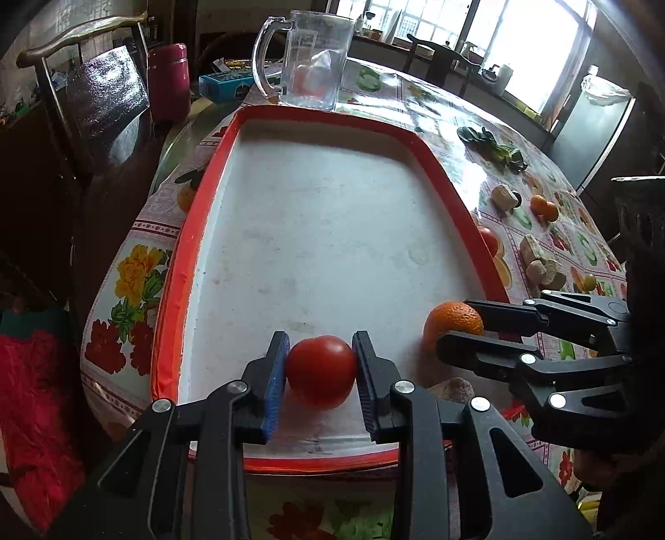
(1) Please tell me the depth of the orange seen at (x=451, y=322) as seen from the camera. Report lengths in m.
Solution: roughly 0.125 m
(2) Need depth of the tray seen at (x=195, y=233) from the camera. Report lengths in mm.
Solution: roughly 140 mm
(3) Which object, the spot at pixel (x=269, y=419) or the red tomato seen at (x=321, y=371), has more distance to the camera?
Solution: the red tomato seen at (x=321, y=371)
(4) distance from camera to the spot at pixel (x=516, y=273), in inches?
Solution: roughly 8.2 in
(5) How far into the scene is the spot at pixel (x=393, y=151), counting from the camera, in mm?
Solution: roughly 267 mm
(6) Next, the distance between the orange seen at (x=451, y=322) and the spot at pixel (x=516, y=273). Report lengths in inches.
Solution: roughly 6.3 in
